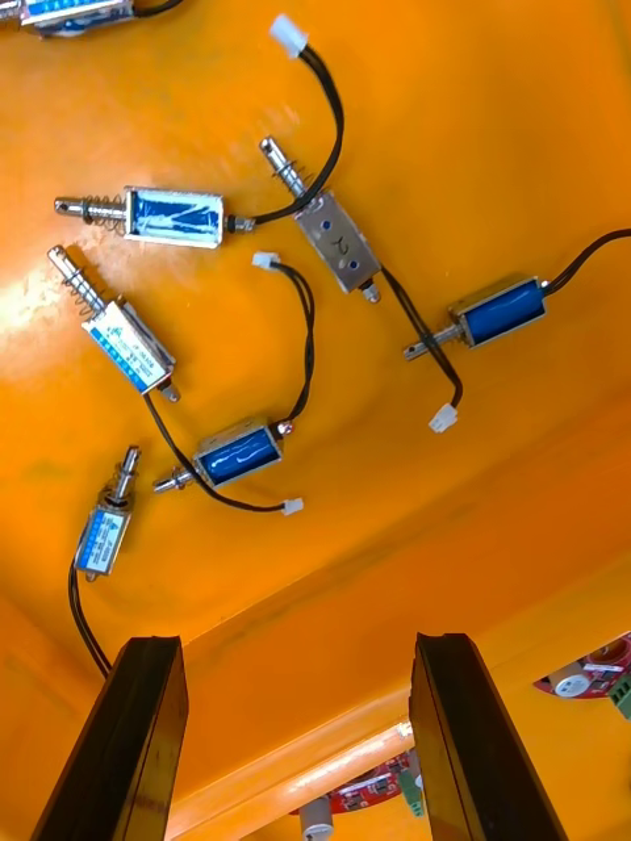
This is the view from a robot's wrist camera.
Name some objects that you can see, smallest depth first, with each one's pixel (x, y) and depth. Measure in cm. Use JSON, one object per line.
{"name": "red circuit board", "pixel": [604, 666], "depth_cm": 25.3}
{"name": "red circuit board", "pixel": [380, 785], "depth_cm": 26.6}

